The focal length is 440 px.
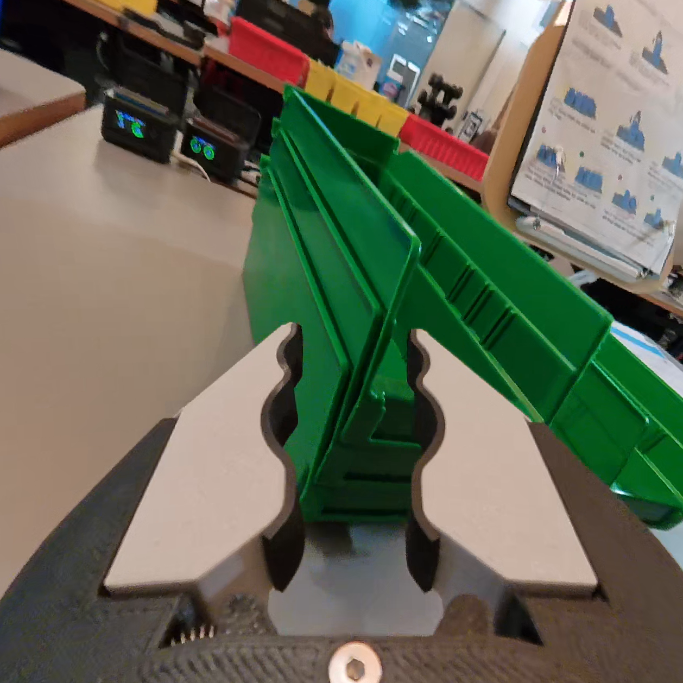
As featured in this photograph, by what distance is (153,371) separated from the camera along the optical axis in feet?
0.879

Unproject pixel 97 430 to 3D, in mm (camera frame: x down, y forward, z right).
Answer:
(45, 218, -119)

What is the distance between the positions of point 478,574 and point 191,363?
0.254 m

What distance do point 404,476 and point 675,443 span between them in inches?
9.90

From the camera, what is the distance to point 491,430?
8.9 cm

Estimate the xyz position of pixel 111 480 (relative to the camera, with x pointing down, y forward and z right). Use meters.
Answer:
(0.026, 0.080, -0.042)

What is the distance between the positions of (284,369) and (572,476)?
6.9cm

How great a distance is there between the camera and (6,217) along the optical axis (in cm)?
33.5

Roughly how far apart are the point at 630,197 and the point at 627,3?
0.747ft

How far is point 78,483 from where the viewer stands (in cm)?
19.2

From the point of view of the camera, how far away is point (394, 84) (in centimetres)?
223.7

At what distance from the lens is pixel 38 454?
197 millimetres

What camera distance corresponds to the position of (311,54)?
100.69 inches

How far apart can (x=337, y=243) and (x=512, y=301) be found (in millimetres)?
96

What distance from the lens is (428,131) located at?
5.981ft

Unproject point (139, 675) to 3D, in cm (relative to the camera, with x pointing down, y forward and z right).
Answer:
(3.8, 4.8, -2.3)

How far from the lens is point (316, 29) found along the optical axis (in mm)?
2473
